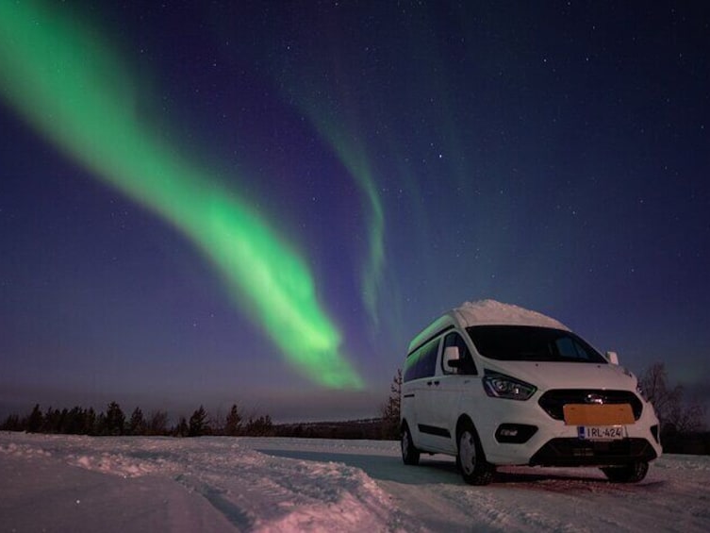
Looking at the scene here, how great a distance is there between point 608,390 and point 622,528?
7.28ft

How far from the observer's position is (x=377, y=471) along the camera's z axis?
7605mm

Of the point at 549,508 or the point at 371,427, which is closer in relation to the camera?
the point at 549,508

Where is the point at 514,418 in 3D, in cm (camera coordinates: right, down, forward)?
(177, 170, 558)

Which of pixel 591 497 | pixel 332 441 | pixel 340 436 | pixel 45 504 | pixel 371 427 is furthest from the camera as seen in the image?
pixel 371 427

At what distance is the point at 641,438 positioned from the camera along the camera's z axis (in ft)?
18.6

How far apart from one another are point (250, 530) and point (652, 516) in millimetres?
3493

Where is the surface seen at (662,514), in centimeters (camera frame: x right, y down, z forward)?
(265, 215, 430)

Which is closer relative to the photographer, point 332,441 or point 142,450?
point 142,450

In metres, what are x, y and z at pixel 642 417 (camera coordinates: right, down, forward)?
(3.33, 1.76, 5.77)

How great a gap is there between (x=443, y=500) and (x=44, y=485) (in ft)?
11.2

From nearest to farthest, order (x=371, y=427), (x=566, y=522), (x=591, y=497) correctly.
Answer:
(x=566, y=522) < (x=591, y=497) < (x=371, y=427)

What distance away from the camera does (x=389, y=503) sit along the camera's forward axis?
14.7 ft

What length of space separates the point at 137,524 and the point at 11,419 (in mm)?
56718

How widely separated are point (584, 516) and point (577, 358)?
2984mm

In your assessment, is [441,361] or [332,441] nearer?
[441,361]

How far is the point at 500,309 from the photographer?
790cm

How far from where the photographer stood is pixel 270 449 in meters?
12.0

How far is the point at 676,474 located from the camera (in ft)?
23.3

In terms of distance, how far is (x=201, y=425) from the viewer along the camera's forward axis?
32630mm

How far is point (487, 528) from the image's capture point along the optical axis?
375 cm

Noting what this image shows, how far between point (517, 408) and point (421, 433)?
9.55 ft

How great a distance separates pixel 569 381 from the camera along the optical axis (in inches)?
224
